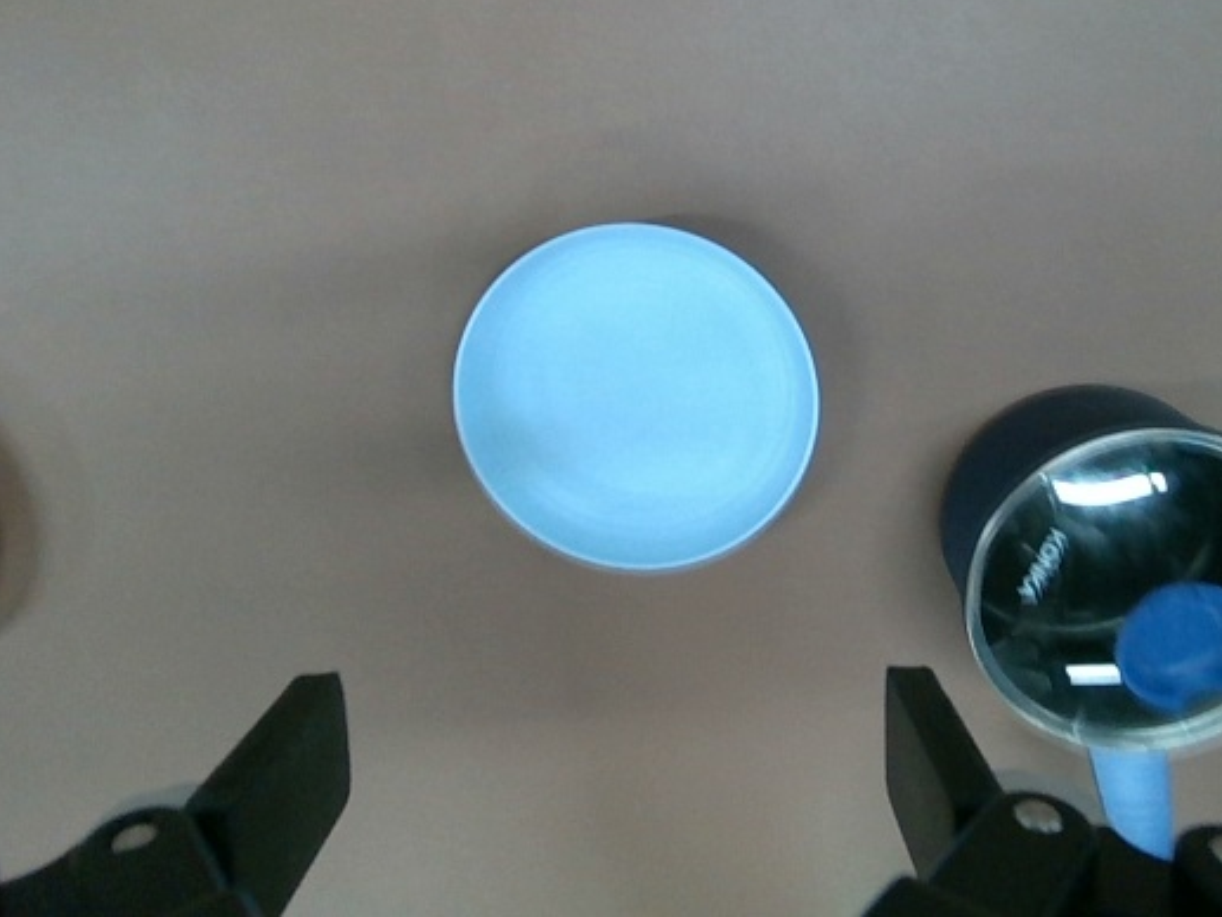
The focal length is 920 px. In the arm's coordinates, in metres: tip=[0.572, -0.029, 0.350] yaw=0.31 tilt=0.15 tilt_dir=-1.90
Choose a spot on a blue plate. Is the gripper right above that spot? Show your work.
Blue plate: pixel (639, 391)
Where the gripper would land: (706, 315)
Error right in the image ~ -0.038 m
Error up in the image ~ -0.044 m
Image right, in the arm's axes = (cos(yaw), sin(yaw)) = (cos(0.31), sin(0.31)) = (0.952, 0.305)
Image up, in the arm's axes = (-sin(yaw), cos(yaw)) = (-0.305, 0.952)
Move = error right * image right + error up * image up = -0.038 * (0.952, 0.305) + (-0.044) * (-0.305, 0.952) = (-0.023, -0.053) m
Goal = tip + move = (0.572, -0.029) + (-0.023, -0.053) = (0.549, -0.082) m
Length of the move = sqrt((-0.023)**2 + (-0.053)**2) = 0.058 m
Lined up (within 0.02 m)? 0.058 >= 0.02, so no
